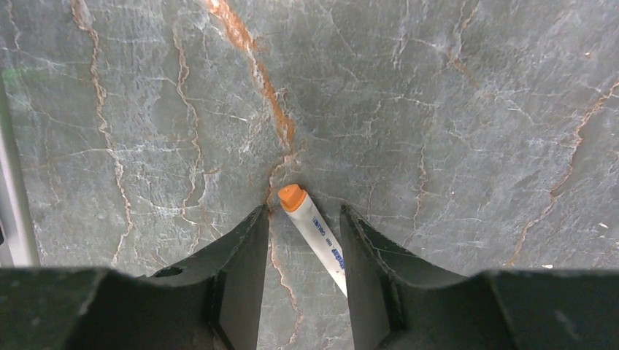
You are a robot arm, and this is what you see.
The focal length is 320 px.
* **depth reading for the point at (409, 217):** 0.15 m
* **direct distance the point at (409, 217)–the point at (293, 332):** 0.13 m
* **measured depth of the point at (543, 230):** 0.15 m
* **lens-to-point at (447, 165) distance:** 0.13 m
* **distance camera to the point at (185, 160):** 0.14 m
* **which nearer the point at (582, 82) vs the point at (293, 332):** the point at (582, 82)
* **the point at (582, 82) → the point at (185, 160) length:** 0.16 m
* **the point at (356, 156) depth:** 0.13 m
